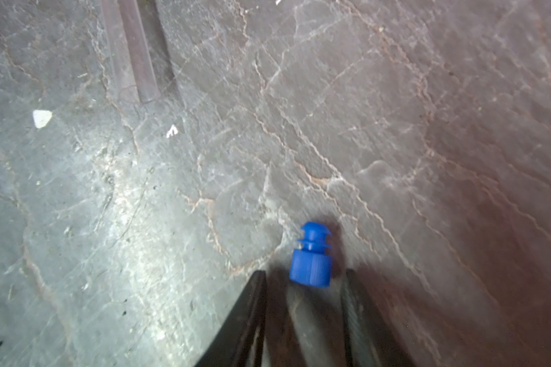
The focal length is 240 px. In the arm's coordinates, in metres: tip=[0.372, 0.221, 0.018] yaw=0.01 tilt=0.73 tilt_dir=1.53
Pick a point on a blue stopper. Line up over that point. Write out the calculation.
Blue stopper: pixel (310, 259)
Where the gripper would land: (302, 285)
Gap right in the image ≈ 0.002 m
Gap up in the image ≈ 0.012 m
Image right, in the arm's axes = (cos(yaw), sin(yaw)) = (cos(0.01), sin(0.01)) = (1.000, 0.010)
Image up, in the arm's axes = (-sin(yaw), cos(yaw)) = (-0.010, 1.000)
Move = gap right × image right + gap up × image up = 0.002 × (1.000, 0.010) + 0.012 × (-0.010, 1.000) = (0.002, 0.012) m
Target = tip + move = (0.372, 0.221) + (0.002, 0.012) = (0.374, 0.233) m
Length of the move = √(0.002² + 0.012²) = 0.012 m
Lined up before the move (within 0.02 m)? 0.012 < 0.02, so yes
